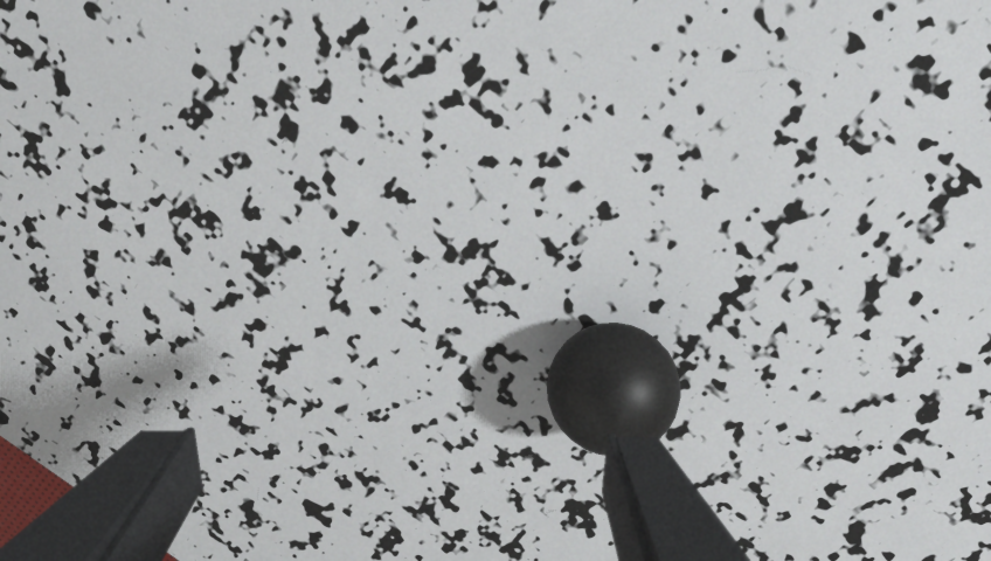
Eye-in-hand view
Q: depth of the ball
A: The estimated depth of the ball from the camera is 7.9 inches.
Q: Is the gripper currently to the right of the ball, so that it must move left?
A: No
Q: how far in front of the tool tip is the point at (0,373), along the approach
A: Along the tool axis, the point at (0,373) sits beyond the tool tip by 5.8 inches.
Q: Estimate how far the point at (192,392) sits to the left or right of the gripper tips.
A: To line the gripper up with the point at (192,392), it needs to move 3.6 inches to the left.
Q: Can you tell me the distance from the gripper's fingers to the point at (323,452)?
A: The point at (323,452) lies roughly 6.5 inches from the fingertips.
Q: How far in front of the tool tip does the point at (192,392) sit along the tool axis, ignoring sideways offset?
A: Moving straight along its axis, the tool tip reaches the level of the point at (192,392) after 5.4 inches.
